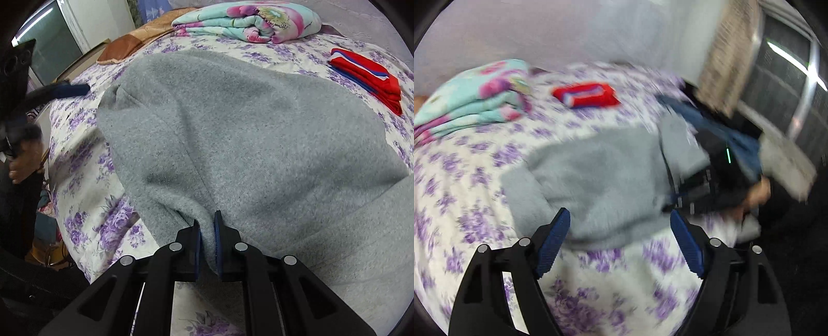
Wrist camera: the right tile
What depth would a depth sensor at the camera report for pixel (699,233)? Answer in cm. Tell me briefly.
Answer:
Pixel (699,233) lies at roughly 8.3 cm from the camera.
depth of pixel (639,187) relative to pixel (578,272), how much more
Answer in cm. Tell me briefly.
Answer:
Relative to pixel (578,272), pixel (639,187) is further back by 12.5 cm.
Checking: how far is the pants at (600,176) from my camera right now? Answer in cm. Tell me briefly.
Answer:
The depth of the pants at (600,176) is 26.2 cm.
Judging from the image, how far is pixel (639,187) from pixel (578,272)? Answer in cm. Tell me briefly.
Answer:
Pixel (639,187) and pixel (578,272) sit about 17.1 cm from each other.
What's the depth to pixel (659,251)? Answer in cm. Tell me briefly.
Answer:
From the viewpoint of this photo, pixel (659,251) is 19.9 cm away.
the depth at pixel (574,226)? Answer in cm. Tell me briefly.
Answer:
In camera coordinates, pixel (574,226) has a depth of 18.3 cm.
As seen in the photo, which lies farther from the camera: pixel (526,150) or pixel (495,179)? Tell me briefly.
Answer:
Comparing pixel (495,179) and pixel (526,150), the more distant object is pixel (526,150).
Distance of pixel (699,233) relative to the pants at (600,176)? Answer in cm. Tell me briefly.
Answer:
The distance of the pants at (600,176) from pixel (699,233) is about 19.9 cm.
